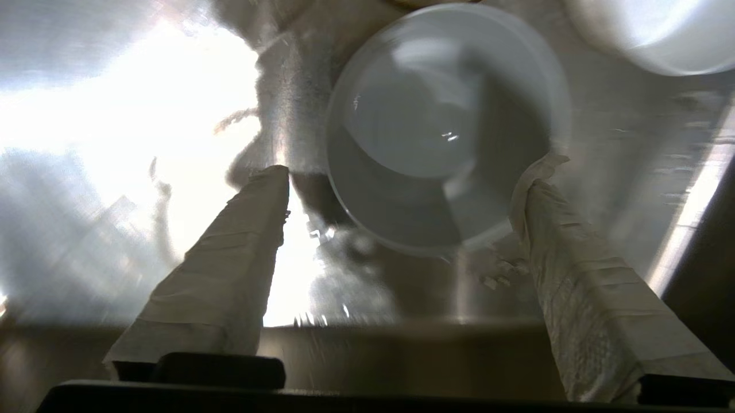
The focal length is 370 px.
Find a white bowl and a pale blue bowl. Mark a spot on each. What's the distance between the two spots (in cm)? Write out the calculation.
White bowl: pixel (660, 28), depth ≈ 22.8 cm
Pale blue bowl: pixel (442, 126), depth ≈ 23.2 cm
Difference in the image plane ≈ 14.8 cm
Depth difference = 23.2 - 22.8 = 0.4 cm
Distance = √(difference in the image plane² + depth difference²) = √(14.8² + 0.4²) = 14.8 cm
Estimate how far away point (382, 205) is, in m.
0.24
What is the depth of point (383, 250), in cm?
25.2
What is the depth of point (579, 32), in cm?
22.5
